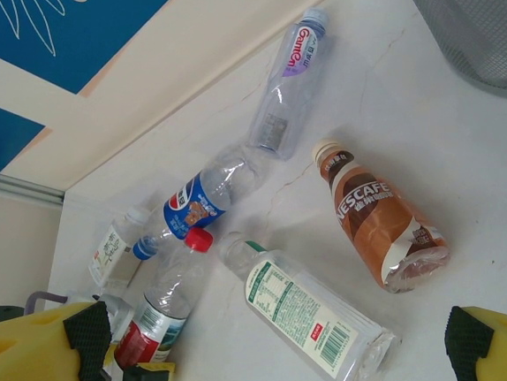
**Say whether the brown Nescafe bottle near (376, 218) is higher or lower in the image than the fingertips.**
Higher.

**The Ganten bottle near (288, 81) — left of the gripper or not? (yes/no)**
No.

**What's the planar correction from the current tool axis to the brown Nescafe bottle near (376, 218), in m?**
Right by 0.075 metres; down by 0.060 metres.

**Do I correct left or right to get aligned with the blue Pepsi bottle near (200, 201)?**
Left.

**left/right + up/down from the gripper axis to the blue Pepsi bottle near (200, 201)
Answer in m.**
Left by 0.091 metres; down by 0.122 metres.

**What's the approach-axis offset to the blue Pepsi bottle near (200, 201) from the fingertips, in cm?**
Roughly 30.3 centimetres.

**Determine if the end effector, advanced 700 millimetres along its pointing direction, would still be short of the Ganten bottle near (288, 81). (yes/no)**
No.

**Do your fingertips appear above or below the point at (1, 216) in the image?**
Below.

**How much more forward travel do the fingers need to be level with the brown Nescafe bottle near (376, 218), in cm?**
Roughly 15.7 centimetres.

